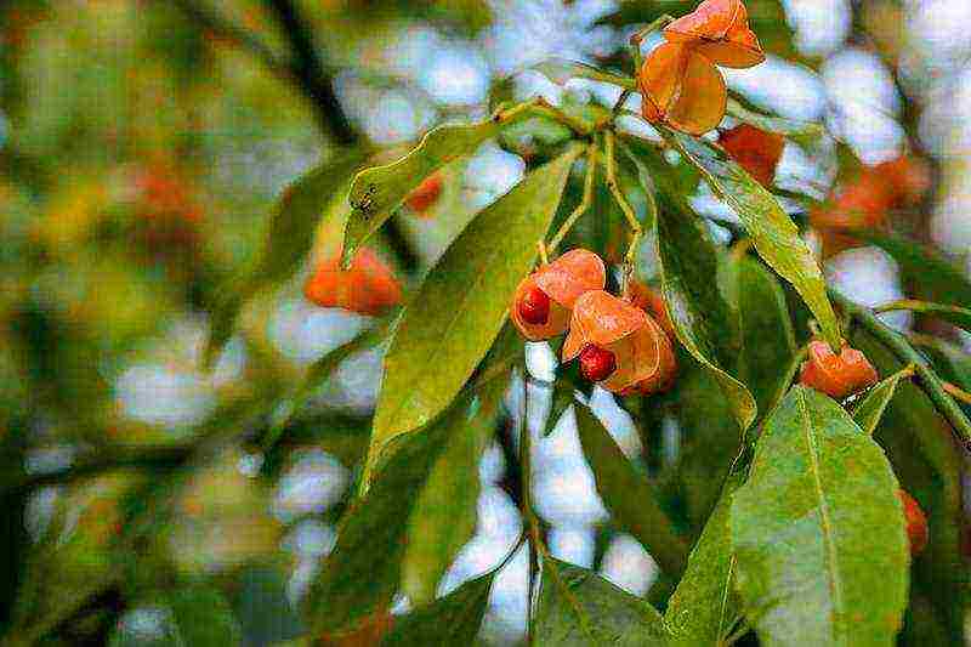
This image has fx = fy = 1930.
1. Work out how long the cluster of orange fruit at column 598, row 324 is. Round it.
3 cm
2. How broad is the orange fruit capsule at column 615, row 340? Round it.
2 cm
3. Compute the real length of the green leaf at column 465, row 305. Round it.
7 cm
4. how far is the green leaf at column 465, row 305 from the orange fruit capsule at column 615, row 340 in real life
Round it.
3 cm
